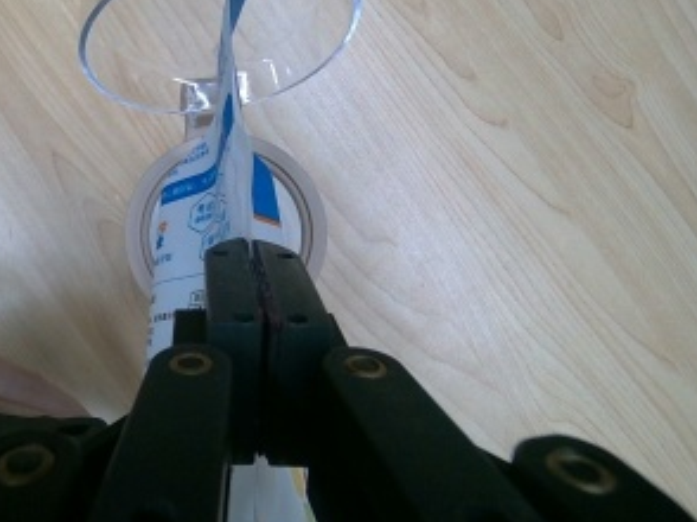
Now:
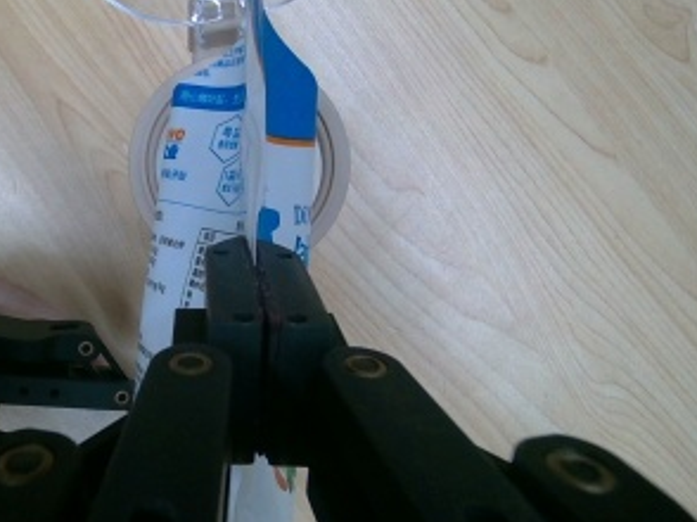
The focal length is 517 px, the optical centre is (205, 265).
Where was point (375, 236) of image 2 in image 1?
[351, 283]
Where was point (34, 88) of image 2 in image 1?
[30, 141]
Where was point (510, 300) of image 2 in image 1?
[475, 344]
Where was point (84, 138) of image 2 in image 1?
[77, 189]
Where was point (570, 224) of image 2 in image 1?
[528, 274]
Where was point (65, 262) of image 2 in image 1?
[58, 306]
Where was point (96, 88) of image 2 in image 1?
[89, 142]
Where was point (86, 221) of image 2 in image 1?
[79, 268]
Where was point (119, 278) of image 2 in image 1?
[110, 322]
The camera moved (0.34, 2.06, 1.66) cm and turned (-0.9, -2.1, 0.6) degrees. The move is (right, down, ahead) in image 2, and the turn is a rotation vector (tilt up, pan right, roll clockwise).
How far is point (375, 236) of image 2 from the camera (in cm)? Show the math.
Same point in image 1: (351, 283)
Lens distortion: small
With the camera's turn undone = (351, 283) rotated by (0.9, 2.1, -0.6) degrees = (372, 273)
Shift in y = 273 - 236 = 37 px
Pixels from centre = 273 - 265 = 8 px
Depth = (focal length · move down - pixels from centre · move ahead) / shift = (517 · 2.06 - 8 · 1.66) / 37 = (1065.02 - 13.28) / 37 = 1051.74 / 37 = 28.4 cm
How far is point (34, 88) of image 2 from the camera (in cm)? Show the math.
Same point in image 1: (30, 141)
Lens distortion: small
With the camera's turn undone = (30, 141) rotated by (0.9, 2.1, -0.6) degrees = (49, 136)
Shift in y = 136 - 88 = 48 px
Pixels from centre = 136 - 265 = -129 px
Depth = (focal length · move down - pixels from centre · move ahead) / shift = (517 · 2.06 - (-129) · 1.66) / 48 = (1065.02 - (-214.14)) / 48 = 1279.16 / 48 = 26.6 cm
